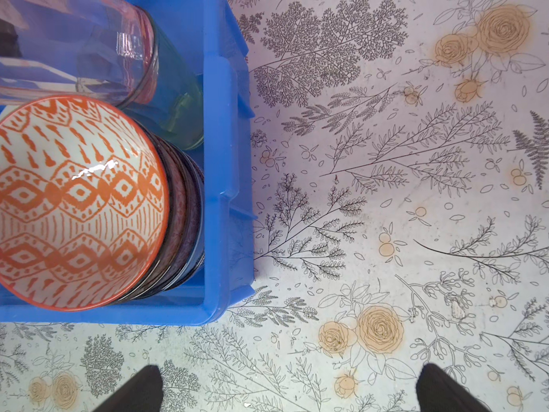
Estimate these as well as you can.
With respect to the gripper tips, the lateral displacement of the glazed orange-patterned bowl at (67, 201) is 6.3 in to the left.
To line up on the glazed orange-patterned bowl, the camera view shows the gripper should go up.
Along where the gripper points, the separation between its tips and the glazed orange-patterned bowl is 4.8 in.
